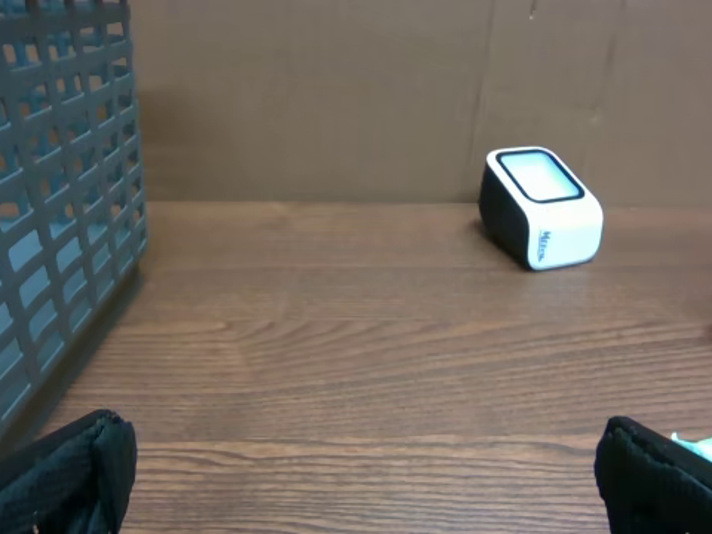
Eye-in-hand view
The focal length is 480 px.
Looking through the camera, pixel column 657, row 88 is about 0.562 m away.
From where the picture was taken, pixel column 349, row 160 is about 0.603 m away.
Between pixel column 134, row 410 and pixel column 257, row 25, the lens is nearest to pixel column 134, row 410.
The direct distance between pixel column 264, row 198 and pixel column 263, row 340 works out to 0.290 m.
As the crow flies, pixel column 493, row 37 to pixel column 657, row 88 is 0.210 m.
From the lens, pixel column 264, row 198 is about 0.626 m away.
The camera is separated from pixel column 493, row 37 by 0.534 m.
The estimated depth of pixel column 263, row 340 from the camera is 0.381 m.
